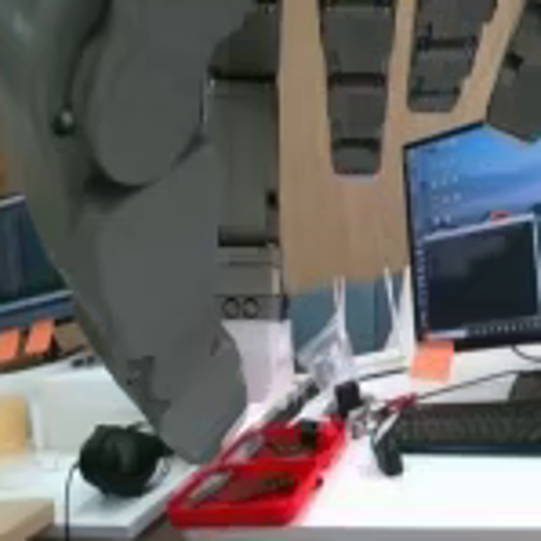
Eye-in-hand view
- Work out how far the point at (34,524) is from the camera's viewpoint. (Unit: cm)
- 82.2 cm
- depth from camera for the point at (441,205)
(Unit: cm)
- 96.1 cm
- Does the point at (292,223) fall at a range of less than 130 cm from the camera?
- no
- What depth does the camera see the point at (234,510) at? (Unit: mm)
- 684 mm
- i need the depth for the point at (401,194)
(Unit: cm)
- 269.2 cm
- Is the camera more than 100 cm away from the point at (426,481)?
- no
